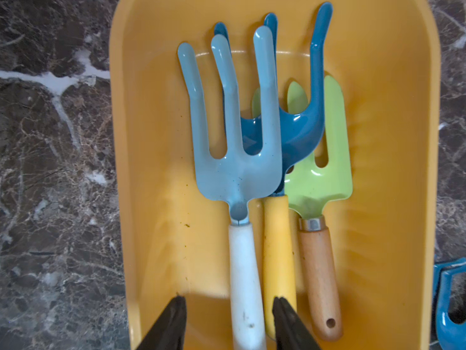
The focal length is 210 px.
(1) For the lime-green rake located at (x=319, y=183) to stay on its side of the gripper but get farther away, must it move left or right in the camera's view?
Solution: Right.
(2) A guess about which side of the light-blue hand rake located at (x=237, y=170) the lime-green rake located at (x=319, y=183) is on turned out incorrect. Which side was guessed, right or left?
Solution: Left.
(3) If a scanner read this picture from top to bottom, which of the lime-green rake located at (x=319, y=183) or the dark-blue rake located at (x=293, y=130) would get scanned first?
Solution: The dark-blue rake.
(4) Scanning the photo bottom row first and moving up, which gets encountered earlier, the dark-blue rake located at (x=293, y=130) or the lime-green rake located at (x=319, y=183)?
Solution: The lime-green rake.
